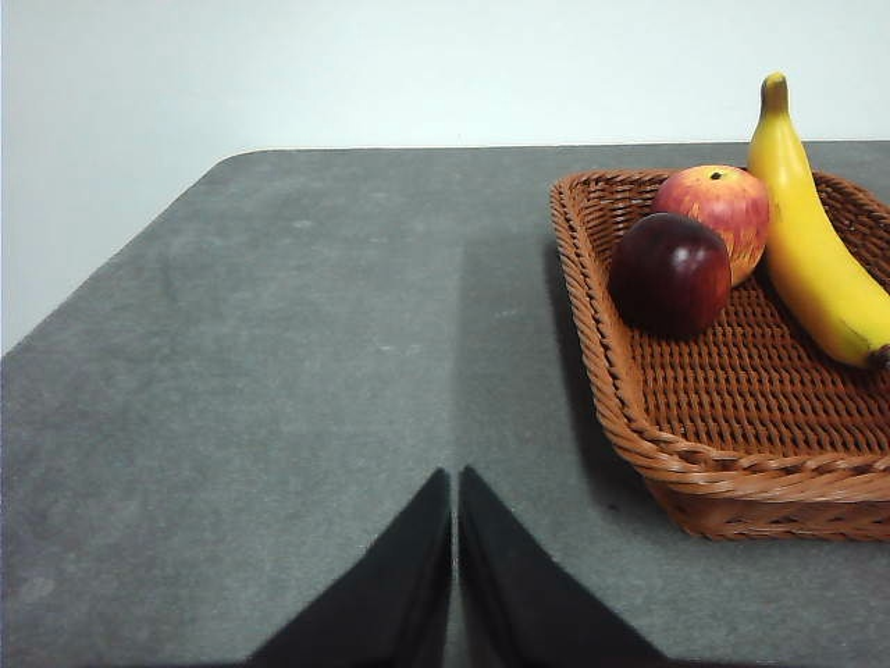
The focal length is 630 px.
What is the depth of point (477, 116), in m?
0.675
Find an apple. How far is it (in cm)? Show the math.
Position in the image: (716, 208)
Edges: (681, 170), (763, 249)
Span in the image = √((763 − 681)² + (249 − 170)²) = 114 px
True span ≈ 6.6 cm
Distance = focal length × true span ÷ span in the image = 630 × 6.6 ÷ 114 = 36.5 cm
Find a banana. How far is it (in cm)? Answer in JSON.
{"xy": [807, 235], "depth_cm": 35.8}
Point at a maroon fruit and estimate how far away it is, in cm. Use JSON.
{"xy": [670, 276], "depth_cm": 32.2}
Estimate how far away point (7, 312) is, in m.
0.803
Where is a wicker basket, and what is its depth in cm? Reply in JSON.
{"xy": [654, 446], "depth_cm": 20.9}
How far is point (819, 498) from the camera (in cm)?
19.4
